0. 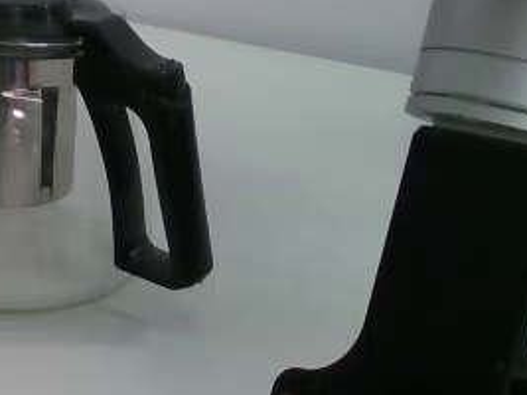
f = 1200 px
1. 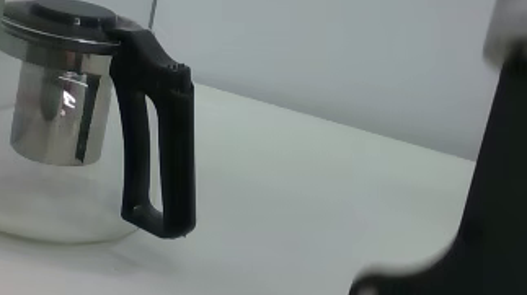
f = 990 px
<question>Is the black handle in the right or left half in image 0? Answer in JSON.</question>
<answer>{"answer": "left"}</answer>
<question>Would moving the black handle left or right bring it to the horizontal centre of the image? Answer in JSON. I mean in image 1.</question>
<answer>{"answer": "right"}</answer>
